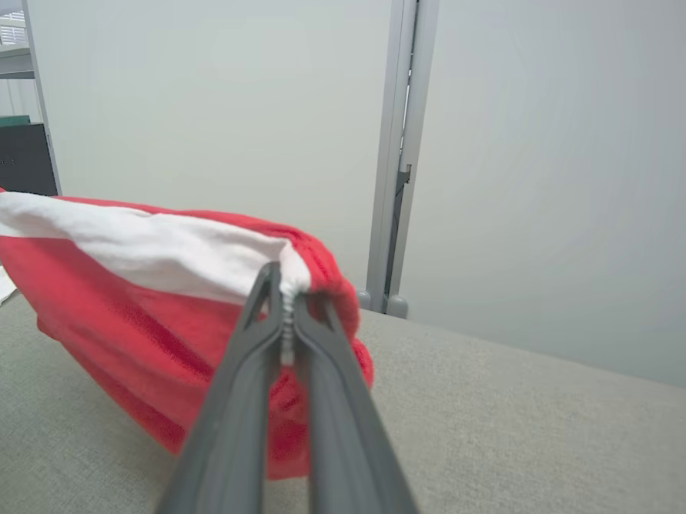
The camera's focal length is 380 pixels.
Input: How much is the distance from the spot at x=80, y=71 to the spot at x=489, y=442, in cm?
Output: 114.4cm
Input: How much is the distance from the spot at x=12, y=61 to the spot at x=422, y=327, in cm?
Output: 142.4cm
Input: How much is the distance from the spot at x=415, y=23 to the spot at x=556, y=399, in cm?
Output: 57.1cm
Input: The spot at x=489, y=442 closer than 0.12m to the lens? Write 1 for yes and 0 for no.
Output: 0
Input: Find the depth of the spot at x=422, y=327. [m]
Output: 0.474m
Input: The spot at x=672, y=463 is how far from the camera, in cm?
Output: 29.8cm
